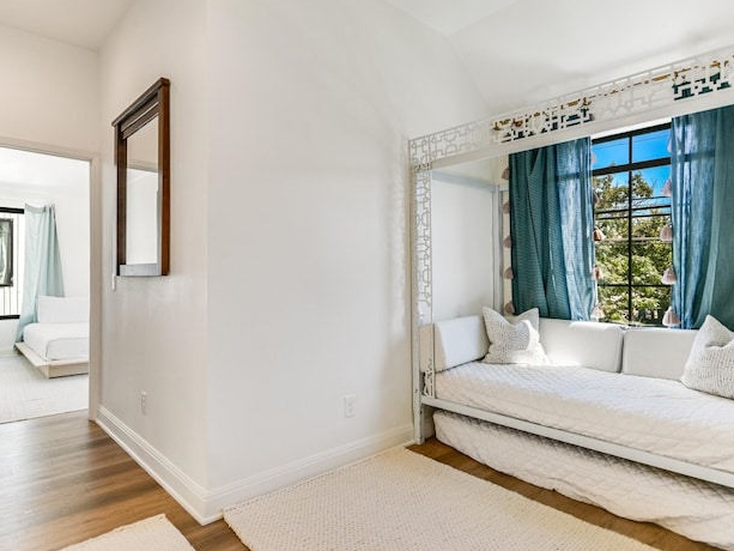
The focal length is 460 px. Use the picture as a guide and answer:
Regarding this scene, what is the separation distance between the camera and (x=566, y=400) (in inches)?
95.3

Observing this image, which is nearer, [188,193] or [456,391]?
[188,193]

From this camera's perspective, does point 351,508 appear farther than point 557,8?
No

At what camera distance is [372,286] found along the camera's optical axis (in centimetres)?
288

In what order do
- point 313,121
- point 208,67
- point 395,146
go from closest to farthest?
point 208,67 < point 313,121 < point 395,146

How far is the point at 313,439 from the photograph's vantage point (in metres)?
2.55

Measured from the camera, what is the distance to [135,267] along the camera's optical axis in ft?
9.10

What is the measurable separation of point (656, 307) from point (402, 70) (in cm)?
246

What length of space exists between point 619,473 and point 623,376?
2.68 ft

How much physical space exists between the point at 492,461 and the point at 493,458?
0.9 inches

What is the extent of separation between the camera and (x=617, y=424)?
2.21m

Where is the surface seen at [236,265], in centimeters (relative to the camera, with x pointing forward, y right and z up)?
(224, -64, 5)

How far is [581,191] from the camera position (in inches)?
135

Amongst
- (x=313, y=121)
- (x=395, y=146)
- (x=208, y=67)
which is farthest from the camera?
(x=395, y=146)

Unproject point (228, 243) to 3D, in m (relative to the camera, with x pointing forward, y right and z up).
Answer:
(2.21, -0.67, 0.15)

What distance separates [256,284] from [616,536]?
200cm

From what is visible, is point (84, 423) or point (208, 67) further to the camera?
point (84, 423)

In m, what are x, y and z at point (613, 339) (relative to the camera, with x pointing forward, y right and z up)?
(3.13, 1.68, -0.44)

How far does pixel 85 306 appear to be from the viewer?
22.2ft

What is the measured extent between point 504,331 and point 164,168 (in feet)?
8.12

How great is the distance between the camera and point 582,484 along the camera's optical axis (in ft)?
7.64

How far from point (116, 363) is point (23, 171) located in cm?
423

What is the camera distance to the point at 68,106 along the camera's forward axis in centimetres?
340
